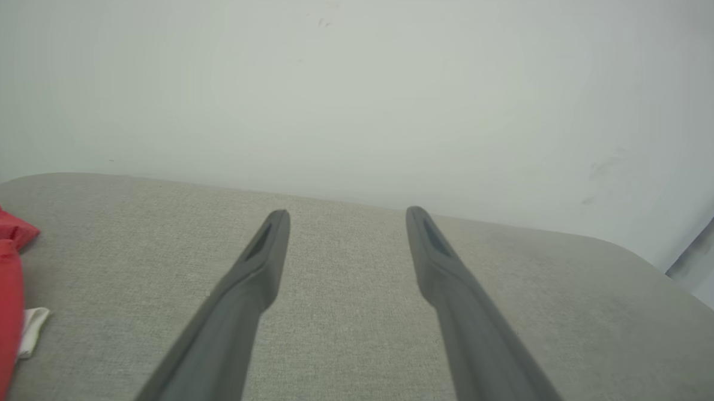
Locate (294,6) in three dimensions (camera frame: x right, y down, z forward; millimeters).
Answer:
(-105, -327, 481)

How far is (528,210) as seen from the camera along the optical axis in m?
0.739

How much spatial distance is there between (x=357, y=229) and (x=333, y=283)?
4.46 inches

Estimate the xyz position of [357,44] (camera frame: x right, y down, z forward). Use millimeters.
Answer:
(1, -281, 517)

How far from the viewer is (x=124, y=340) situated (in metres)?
0.212

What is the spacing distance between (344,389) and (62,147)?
0.708 metres

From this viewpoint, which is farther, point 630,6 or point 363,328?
point 630,6

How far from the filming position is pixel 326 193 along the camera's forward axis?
2.145ft

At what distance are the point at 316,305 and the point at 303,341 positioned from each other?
0.039 m

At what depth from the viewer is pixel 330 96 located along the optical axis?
0.557 m

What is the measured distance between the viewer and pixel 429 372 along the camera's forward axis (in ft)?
0.789

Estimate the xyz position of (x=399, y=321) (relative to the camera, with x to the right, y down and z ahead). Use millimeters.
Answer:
(40, 115, 278)

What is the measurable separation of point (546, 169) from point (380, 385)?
67.0 centimetres

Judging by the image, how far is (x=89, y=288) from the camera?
24.2 cm

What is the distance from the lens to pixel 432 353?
256mm

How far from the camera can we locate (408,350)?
0.253 meters

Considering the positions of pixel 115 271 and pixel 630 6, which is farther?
pixel 630 6

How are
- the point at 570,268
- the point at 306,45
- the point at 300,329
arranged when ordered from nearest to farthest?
the point at 300,329, the point at 570,268, the point at 306,45

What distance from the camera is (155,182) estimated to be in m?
0.426

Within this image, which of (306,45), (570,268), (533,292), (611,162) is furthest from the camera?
(611,162)

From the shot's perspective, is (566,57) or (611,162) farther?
(611,162)

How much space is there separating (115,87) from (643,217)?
51.49 inches

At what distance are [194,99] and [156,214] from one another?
286 millimetres
